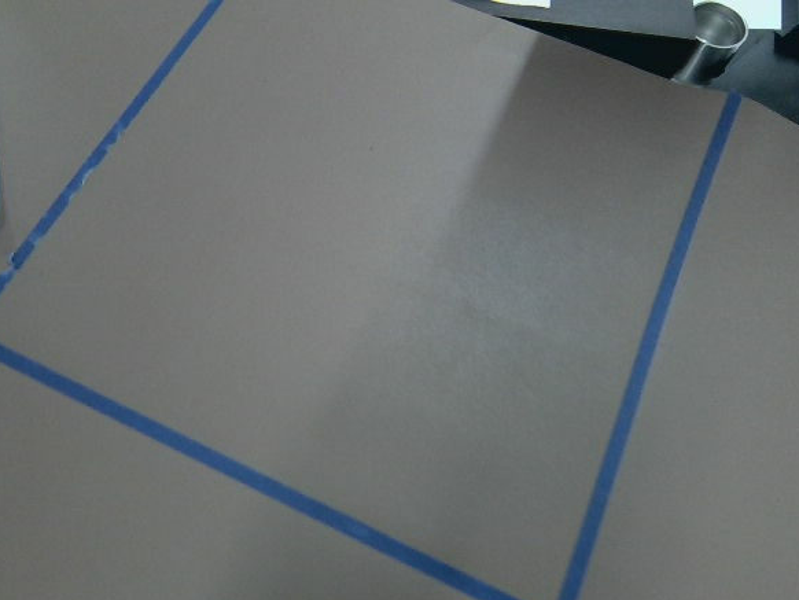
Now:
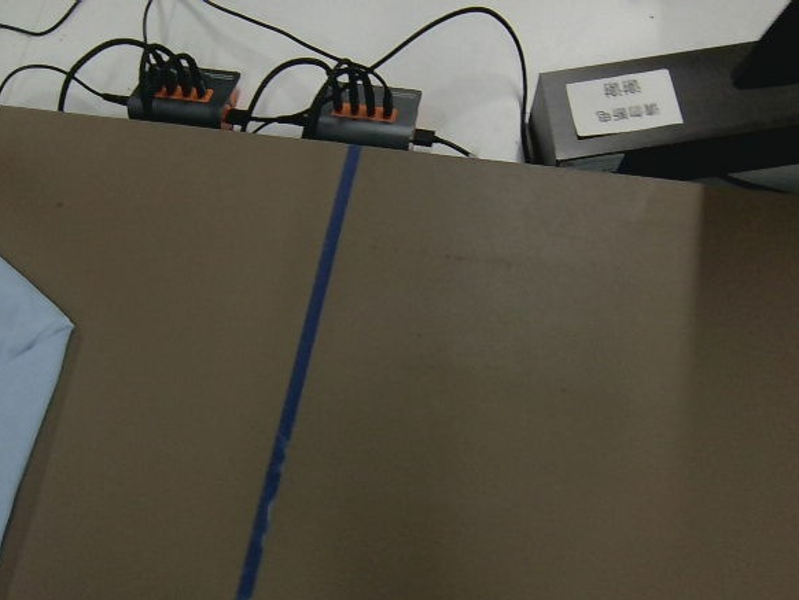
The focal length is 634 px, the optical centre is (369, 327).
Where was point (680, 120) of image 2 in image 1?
[548, 6]
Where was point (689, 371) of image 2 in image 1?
[478, 160]
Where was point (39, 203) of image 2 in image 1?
out of view
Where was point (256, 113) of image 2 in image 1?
out of view
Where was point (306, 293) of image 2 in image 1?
[183, 31]
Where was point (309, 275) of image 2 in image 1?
[191, 19]
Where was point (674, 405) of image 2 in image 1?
[456, 181]
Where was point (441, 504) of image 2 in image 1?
[234, 205]
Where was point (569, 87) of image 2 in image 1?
out of view
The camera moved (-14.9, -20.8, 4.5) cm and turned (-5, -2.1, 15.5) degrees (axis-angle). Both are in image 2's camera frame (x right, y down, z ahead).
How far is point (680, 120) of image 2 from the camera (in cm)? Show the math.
Same point in image 1: (548, 6)
Lens distortion: small
With the camera's turn undone = (548, 6) rotated by (5, 2.1, -15.5) degrees = (477, -112)
Disparity in y = -112 - 120 = -232 px
Pixels from centre = -112 - 327 = -439 px
Depth = (focal length * move down - pixels from centre * move ahead) / disparity = (634 * (-20.8) - (-439) * 4.5) / (-232) = (-13187.2 - (-1975.5)) / (-232) = -11211.7 / (-232) = 48.3 cm
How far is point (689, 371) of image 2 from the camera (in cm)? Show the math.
Same point in image 1: (478, 160)
Lens distortion: small
With the camera's turn undone = (478, 160) rotated by (5, 2.1, -15.5) degrees = (447, 71)
Disparity in y = 71 - 371 = -300 px
Pixels from centre = 71 - 327 = -256 px
Depth = (focal length * move down - pixels from centre * move ahead) / disparity = (634 * (-20.8) - (-256) * 4.5) / (-300) = (-13187.2 - (-1152)) / (-300) = -12035.2 / (-300) = 40.1 cm
